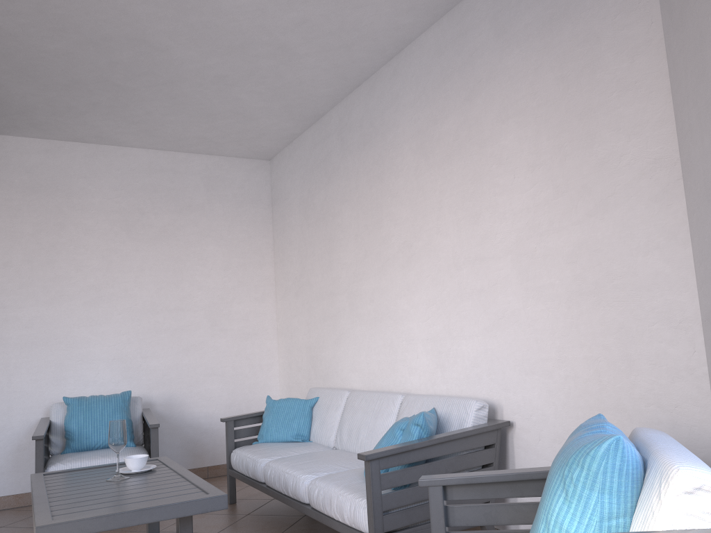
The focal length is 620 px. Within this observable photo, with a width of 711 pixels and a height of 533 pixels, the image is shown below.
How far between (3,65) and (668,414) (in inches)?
161

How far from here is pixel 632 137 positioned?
7.97 feet

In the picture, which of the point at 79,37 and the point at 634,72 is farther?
the point at 79,37

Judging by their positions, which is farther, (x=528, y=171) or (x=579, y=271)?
(x=528, y=171)

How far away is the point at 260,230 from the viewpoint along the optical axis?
19.2 feet

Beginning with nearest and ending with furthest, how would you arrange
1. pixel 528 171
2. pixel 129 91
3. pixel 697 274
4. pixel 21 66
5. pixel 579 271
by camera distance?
pixel 697 274, pixel 579 271, pixel 528 171, pixel 21 66, pixel 129 91

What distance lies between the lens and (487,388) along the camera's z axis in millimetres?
3177

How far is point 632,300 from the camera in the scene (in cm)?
242

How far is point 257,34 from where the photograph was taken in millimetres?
3617

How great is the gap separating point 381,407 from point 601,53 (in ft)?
7.29

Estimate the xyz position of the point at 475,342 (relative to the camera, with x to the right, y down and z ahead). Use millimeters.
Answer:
(637, 402, 3258)

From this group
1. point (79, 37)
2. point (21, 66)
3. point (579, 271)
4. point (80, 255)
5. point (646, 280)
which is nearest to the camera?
point (646, 280)

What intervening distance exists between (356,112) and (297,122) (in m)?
0.77

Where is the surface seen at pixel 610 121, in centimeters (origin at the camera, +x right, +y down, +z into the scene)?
(104, -59, 252)

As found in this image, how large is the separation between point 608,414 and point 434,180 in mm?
1654

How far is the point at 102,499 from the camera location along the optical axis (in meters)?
2.63

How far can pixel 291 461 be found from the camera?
11.8ft

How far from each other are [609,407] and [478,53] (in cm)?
190

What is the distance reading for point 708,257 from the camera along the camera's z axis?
201 centimetres

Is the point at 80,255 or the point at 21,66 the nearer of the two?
the point at 21,66

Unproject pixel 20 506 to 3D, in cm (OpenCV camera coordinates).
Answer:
(-253, 181, 464)

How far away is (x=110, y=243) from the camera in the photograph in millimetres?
5211

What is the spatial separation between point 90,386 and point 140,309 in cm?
74
